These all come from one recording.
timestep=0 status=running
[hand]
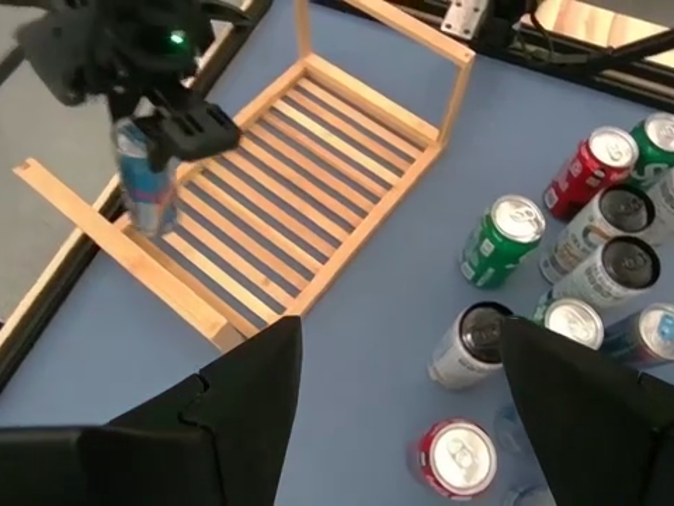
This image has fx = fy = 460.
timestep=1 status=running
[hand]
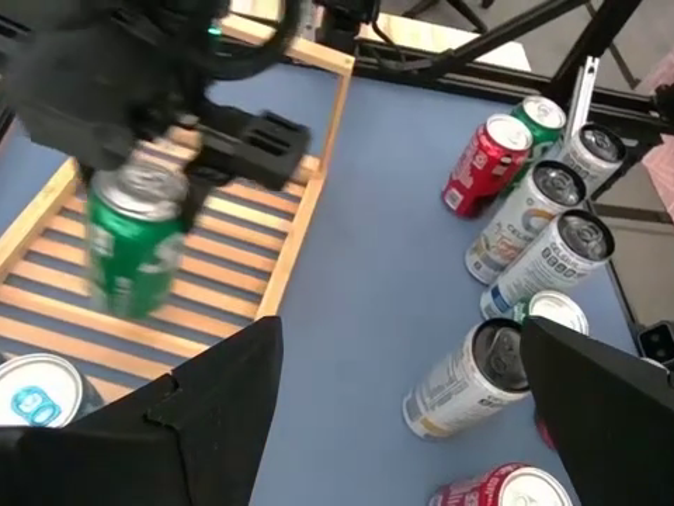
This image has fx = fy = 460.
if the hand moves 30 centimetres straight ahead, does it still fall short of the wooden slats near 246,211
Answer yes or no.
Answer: yes
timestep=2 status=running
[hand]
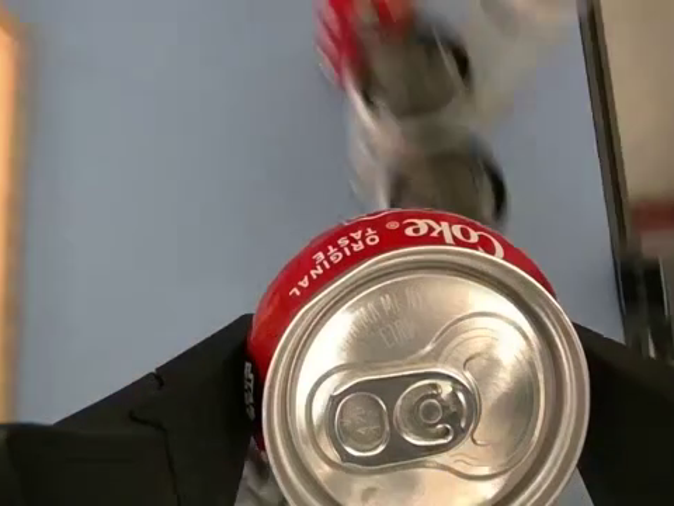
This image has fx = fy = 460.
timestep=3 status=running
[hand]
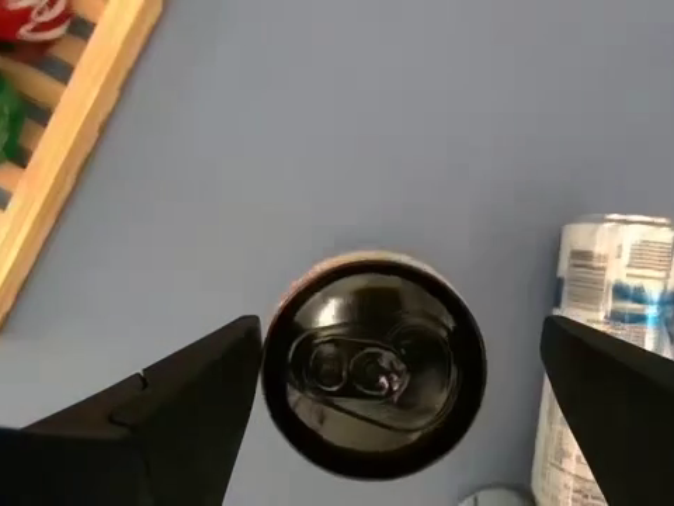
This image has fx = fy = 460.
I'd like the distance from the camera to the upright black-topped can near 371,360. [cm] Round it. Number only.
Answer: 11
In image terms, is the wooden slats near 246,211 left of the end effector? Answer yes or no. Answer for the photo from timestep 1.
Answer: yes
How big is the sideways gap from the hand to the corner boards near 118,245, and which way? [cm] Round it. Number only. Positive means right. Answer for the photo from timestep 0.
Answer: -22
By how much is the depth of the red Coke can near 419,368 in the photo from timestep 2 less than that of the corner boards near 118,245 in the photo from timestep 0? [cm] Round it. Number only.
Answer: 31
